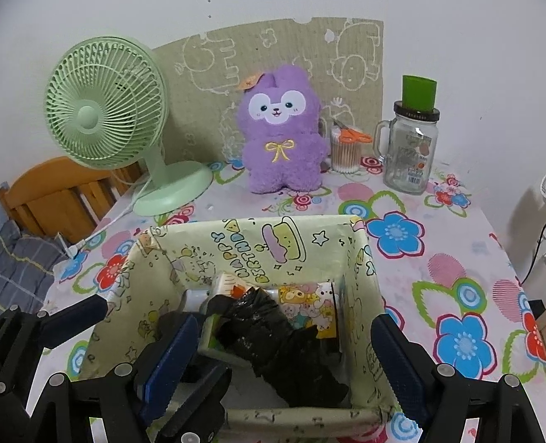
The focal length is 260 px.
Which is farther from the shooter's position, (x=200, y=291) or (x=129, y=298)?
(x=200, y=291)

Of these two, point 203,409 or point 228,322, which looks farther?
point 228,322

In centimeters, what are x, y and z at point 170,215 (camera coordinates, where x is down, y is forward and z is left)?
(-1.3, 41.3, 17.3)

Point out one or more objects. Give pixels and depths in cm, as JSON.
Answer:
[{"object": "cartoon-printed pack", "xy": [311, 305], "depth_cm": 21.2}]

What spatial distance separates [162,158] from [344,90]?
0.36 m

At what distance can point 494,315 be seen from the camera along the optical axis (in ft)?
0.62

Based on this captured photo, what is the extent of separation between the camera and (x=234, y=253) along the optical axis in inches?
8.77

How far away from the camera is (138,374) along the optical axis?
0.07 metres

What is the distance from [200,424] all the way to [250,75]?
49.6 cm

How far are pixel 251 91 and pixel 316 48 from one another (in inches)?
5.65

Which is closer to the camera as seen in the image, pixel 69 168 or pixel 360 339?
pixel 360 339

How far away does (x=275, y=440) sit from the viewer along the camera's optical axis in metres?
0.15

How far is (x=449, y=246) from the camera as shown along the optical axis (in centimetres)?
27.6

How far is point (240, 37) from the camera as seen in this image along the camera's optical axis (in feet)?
1.23

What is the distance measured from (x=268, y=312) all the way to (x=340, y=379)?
3.29 inches

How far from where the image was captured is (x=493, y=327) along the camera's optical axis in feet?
0.59

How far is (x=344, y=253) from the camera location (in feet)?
0.69

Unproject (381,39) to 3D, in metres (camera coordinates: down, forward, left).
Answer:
(-0.329, 0.338, -0.183)
